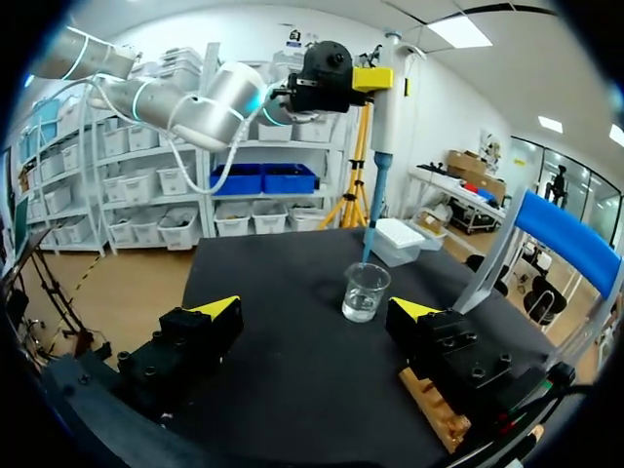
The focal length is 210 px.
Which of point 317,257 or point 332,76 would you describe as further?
point 317,257

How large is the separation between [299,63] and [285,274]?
2161 millimetres

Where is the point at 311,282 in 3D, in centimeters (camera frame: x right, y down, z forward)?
(-0.9, 10.5, 39.1)

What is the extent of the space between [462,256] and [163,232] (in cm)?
309.2

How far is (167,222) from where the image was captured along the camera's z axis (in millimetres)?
1452

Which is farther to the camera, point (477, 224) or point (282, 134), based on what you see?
point (477, 224)

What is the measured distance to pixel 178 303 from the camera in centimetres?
110.5

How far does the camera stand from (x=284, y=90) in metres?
0.250

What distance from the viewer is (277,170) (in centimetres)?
191.4

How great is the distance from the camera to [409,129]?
231.3cm

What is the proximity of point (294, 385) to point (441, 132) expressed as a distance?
343.4cm

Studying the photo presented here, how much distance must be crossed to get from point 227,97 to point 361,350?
0.457 m

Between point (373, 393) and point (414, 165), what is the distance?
295.2 centimetres

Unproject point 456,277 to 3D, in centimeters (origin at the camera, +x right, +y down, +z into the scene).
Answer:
(35.7, 12.5, 42.4)

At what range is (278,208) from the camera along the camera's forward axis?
1.990 metres

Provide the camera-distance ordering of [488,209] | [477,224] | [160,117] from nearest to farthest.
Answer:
[160,117] < [488,209] < [477,224]

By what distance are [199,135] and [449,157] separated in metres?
3.412

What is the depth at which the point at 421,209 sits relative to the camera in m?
2.595

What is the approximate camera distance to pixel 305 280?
15.61 inches

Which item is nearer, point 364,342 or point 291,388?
point 291,388

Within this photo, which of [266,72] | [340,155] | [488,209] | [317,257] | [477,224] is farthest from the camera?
[477,224]

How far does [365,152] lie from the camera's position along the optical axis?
1.867 metres

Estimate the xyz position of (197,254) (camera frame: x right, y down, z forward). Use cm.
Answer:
(-27.8, 6.3, 42.2)
